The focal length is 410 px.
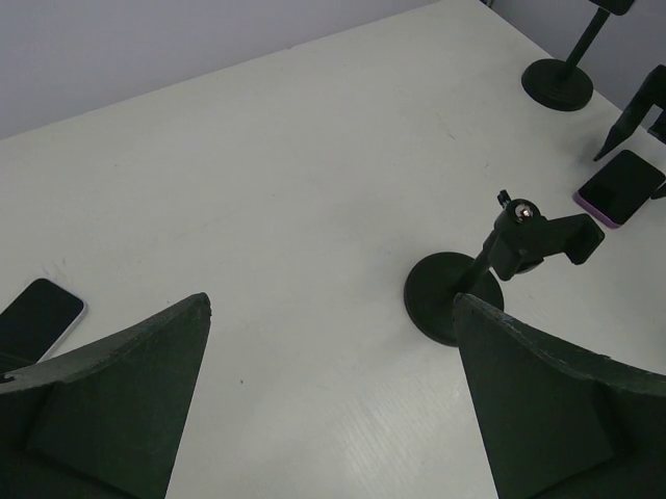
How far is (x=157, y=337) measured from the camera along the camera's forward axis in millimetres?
107

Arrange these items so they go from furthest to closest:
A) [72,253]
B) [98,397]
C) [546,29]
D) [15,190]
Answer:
[546,29] → [15,190] → [72,253] → [98,397]

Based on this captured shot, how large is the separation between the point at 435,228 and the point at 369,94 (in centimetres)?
25.1

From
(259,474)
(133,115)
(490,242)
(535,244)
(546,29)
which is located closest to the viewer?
(535,244)

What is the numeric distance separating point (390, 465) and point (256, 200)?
13.14 inches

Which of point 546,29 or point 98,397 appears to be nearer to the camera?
point 98,397

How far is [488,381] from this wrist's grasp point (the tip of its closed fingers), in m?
0.060

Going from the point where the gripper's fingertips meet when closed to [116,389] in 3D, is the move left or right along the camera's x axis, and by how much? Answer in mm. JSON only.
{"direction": "left", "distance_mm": 45}

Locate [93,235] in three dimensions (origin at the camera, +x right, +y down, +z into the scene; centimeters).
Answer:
(-28.3, -2.4, 47.3)

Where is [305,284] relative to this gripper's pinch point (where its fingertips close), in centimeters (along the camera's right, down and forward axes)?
(-3.2, 1.5, 31.2)

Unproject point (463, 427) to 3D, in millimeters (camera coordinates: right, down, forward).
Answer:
(126, 169, 399)

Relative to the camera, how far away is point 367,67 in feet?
2.145

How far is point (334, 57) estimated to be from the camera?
659 mm

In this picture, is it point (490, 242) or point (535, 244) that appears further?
point (490, 242)

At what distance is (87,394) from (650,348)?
1.824ft

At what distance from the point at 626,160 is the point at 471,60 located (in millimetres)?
288

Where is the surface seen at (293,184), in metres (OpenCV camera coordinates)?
(-0.053, -0.092, 0.528)

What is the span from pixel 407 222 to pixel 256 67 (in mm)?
354

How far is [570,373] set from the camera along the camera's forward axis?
7.6 centimetres

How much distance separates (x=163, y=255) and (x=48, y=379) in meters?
0.420

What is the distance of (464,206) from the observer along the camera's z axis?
0.532 m

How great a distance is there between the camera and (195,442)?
1.234 ft

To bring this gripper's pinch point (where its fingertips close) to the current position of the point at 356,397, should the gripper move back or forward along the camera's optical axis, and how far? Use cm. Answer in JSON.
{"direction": "forward", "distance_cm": 25.6}

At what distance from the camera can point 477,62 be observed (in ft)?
2.232

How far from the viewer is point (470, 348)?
13.0 centimetres

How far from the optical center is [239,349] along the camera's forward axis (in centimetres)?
42.1

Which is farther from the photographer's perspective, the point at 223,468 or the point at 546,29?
the point at 546,29
